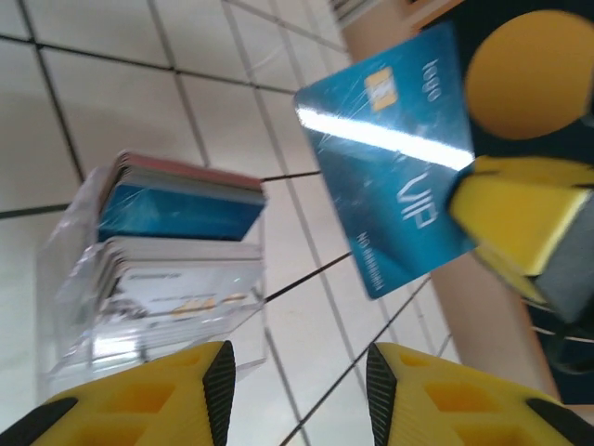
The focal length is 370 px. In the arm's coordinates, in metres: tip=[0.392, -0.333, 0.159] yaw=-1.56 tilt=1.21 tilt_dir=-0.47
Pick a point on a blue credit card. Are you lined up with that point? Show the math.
Blue credit card: pixel (384, 123)
Spot straight below the gripper: (64, 392)
Error right in the image ≈ 0.008 m
Error up in the image ≈ 0.070 m
Image right, in the arm's axes = (cos(yaw), sin(yaw)) = (cos(-1.56), sin(-1.56)) = (0.011, -1.000)
Image up, in the arm's axes = (-sin(yaw), cos(yaw)) = (1.000, 0.011)
Move = error right · image right + error up · image up = 0.008 · (0.011, -1.000) + 0.070 · (1.000, 0.011) = (0.070, -0.007) m
New position = tip + move = (0.392, -0.333) + (0.070, -0.007) = (0.462, -0.340) m
Distance to move = √(0.070² + (-0.007)²) = 0.070 m
Lined up (within 0.02 m)? 0.070 ≥ 0.02, so no
